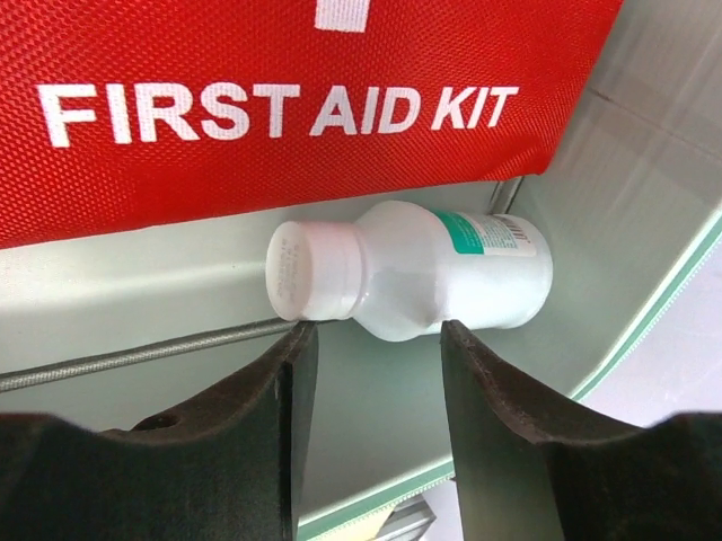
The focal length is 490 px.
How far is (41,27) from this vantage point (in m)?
0.085

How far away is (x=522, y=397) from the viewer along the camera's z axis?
0.278 feet

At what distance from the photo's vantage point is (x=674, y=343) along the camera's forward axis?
0.922ft

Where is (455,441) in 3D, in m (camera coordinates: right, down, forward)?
(0.025, 0.045, 0.126)

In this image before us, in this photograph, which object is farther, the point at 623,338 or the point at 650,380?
the point at 650,380

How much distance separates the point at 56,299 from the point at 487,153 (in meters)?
0.130

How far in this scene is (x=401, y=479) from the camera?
5.77 inches

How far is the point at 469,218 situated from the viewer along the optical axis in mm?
165

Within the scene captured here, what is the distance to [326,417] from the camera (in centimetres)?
15.8

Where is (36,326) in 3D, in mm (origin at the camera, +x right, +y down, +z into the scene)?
(-90, 16, 139)

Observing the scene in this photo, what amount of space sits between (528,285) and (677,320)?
0.168m

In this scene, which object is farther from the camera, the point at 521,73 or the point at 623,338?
the point at 623,338

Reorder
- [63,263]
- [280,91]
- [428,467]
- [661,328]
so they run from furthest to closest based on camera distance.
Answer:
[661,328]
[428,467]
[63,263]
[280,91]

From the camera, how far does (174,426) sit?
7.1 centimetres

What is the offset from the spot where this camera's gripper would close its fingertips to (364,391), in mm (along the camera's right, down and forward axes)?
(-4, 24, 19)

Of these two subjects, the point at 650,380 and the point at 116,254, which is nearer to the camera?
the point at 116,254

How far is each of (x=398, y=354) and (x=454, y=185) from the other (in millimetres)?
66

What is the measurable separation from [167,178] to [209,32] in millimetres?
33

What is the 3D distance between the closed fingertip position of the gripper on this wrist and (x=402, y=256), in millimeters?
24

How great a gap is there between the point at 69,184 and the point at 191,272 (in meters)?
0.051

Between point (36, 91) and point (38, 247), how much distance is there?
0.156 feet

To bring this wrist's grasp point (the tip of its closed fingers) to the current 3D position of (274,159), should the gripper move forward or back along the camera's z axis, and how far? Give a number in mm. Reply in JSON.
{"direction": "back", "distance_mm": 29}

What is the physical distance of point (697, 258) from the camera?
142 mm

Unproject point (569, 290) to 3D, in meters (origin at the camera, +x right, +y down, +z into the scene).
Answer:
(0.078, 0.007, 0.179)

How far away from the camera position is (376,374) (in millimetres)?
175

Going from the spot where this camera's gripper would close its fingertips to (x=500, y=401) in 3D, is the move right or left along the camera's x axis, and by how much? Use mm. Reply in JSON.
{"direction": "right", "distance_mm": 18}

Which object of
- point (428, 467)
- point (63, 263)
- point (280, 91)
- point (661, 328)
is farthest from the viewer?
point (661, 328)
